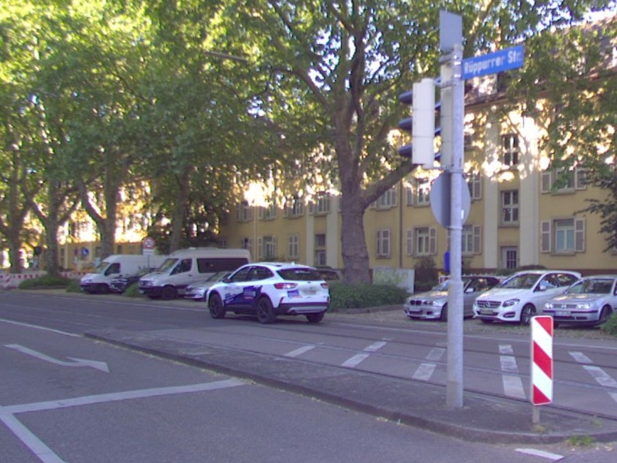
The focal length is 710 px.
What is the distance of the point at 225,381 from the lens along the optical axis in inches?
400

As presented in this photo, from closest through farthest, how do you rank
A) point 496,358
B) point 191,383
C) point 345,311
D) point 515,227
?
point 191,383 → point 496,358 → point 345,311 → point 515,227

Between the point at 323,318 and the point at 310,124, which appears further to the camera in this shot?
the point at 310,124

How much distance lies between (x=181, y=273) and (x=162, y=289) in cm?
119

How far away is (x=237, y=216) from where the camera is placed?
59.4 meters

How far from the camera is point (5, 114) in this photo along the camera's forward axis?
48.8 m

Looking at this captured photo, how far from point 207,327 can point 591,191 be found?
19.8 metres

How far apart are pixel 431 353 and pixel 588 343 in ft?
16.5

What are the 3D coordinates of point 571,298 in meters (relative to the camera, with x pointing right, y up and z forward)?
(7.08, -1.75, 18.26)

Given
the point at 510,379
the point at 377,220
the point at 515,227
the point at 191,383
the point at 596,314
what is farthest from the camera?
the point at 377,220

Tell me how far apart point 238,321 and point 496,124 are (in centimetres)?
2139

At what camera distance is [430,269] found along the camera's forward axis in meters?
37.6

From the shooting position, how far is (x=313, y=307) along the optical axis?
61.1ft

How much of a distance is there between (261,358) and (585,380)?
19.5ft

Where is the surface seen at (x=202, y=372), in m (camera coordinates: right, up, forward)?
(-1.52, -2.03, 10.92)

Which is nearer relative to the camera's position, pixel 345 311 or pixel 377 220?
pixel 345 311

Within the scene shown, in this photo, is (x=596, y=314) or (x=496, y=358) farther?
(x=596, y=314)

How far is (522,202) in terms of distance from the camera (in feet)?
115

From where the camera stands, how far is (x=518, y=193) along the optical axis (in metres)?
35.4

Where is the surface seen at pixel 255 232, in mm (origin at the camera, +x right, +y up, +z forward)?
(-3894, -129, 57034)

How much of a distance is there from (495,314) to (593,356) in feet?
24.3

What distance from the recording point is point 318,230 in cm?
5023

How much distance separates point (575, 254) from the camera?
32534 mm
